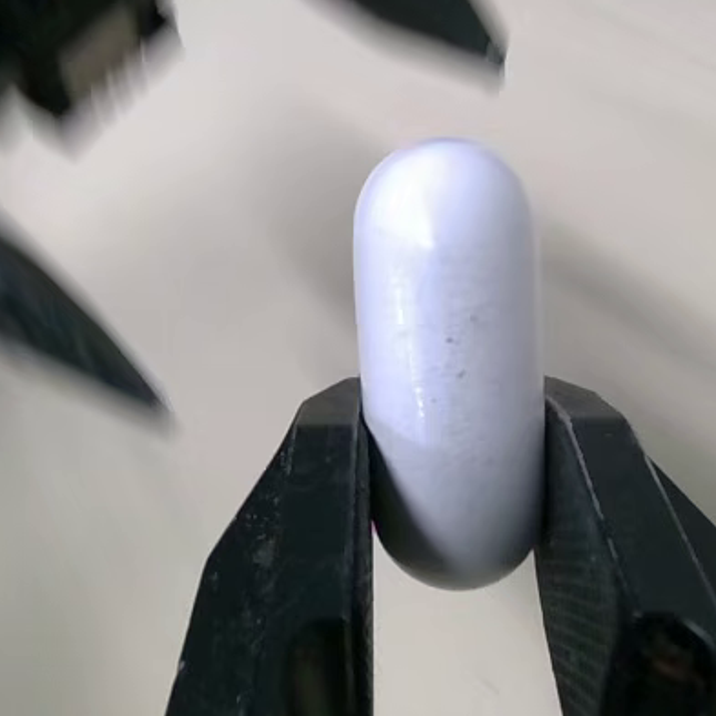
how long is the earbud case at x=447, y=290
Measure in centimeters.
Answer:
Approximately 5.0 centimeters
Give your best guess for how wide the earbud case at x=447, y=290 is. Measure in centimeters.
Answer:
Approximately 2.0 centimeters
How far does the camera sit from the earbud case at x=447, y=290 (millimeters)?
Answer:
Approximately 74 millimeters
